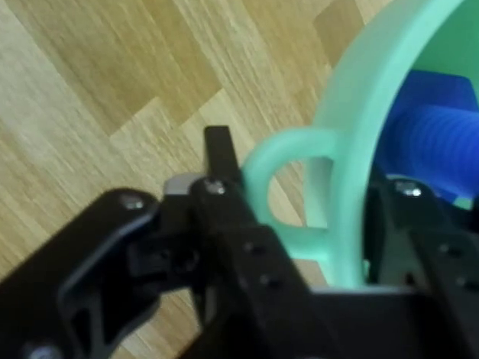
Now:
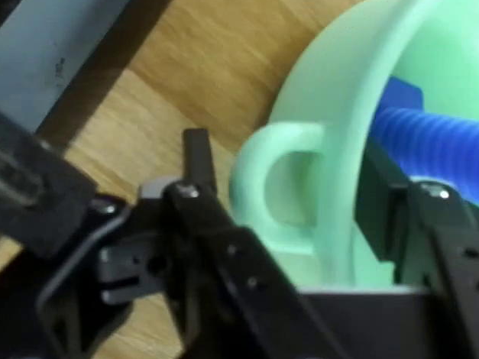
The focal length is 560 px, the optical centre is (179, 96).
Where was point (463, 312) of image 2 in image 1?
on the gripper
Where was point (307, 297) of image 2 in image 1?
on the gripper
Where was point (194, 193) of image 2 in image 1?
on the gripper
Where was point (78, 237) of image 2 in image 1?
on the gripper
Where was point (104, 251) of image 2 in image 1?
on the gripper
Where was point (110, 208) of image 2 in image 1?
on the gripper
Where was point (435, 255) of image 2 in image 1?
on the gripper
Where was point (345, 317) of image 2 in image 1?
on the gripper
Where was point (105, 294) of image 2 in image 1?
on the gripper
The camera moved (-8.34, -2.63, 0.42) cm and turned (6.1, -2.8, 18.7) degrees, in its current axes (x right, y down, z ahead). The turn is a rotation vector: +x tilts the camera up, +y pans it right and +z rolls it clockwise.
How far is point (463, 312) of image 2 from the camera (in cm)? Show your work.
Match in image 1: it moves with the camera, so can't triangulate
Estimated depth ≈ 8.2 cm
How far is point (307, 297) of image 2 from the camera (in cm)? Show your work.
Match in image 1: it moves with the camera, so can't triangulate
Estimated depth ≈ 9.6 cm
